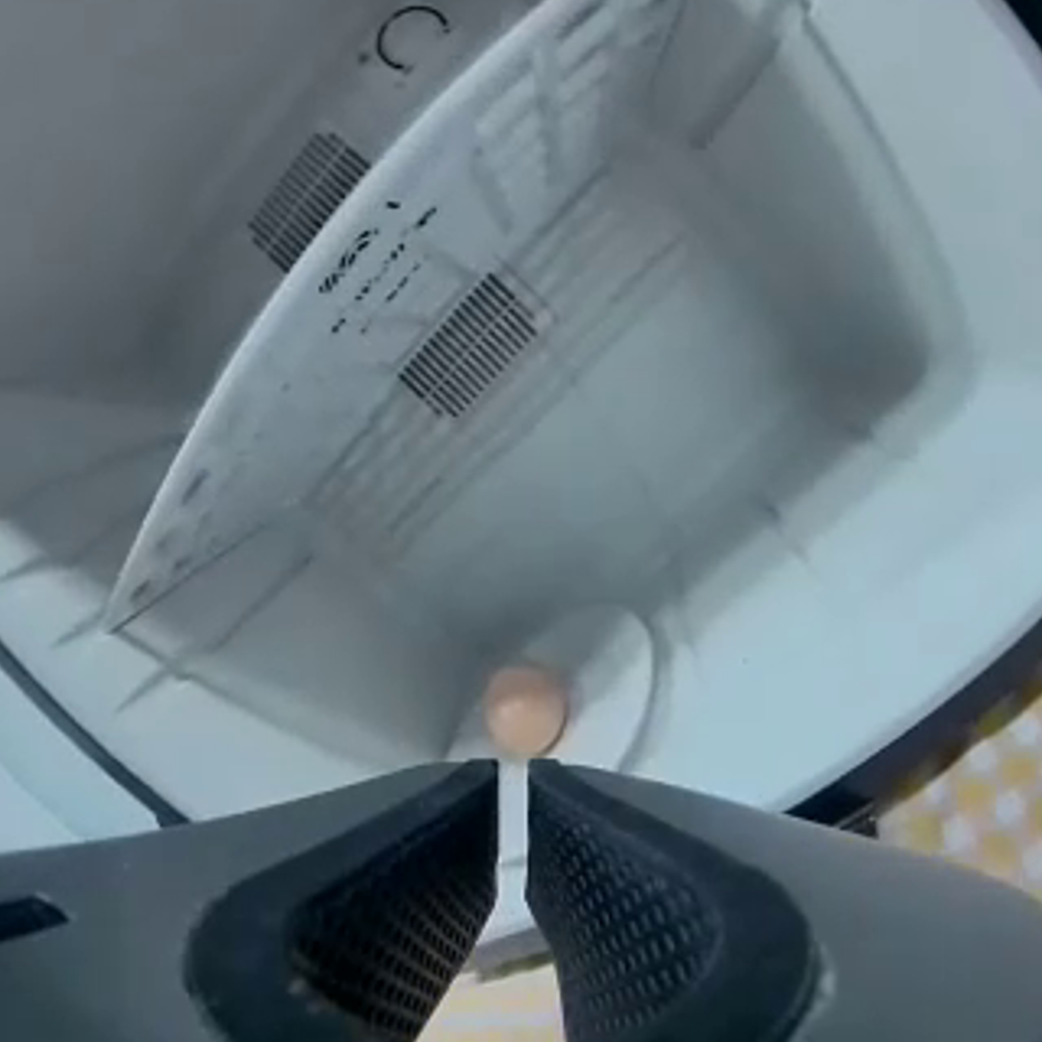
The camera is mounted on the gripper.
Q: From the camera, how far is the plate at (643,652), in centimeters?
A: About 22.1 cm
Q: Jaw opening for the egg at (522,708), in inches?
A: About 1.6 in
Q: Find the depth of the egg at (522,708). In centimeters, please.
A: About 22.8 cm
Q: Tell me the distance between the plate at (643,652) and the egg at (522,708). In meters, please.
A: About 0.063 m
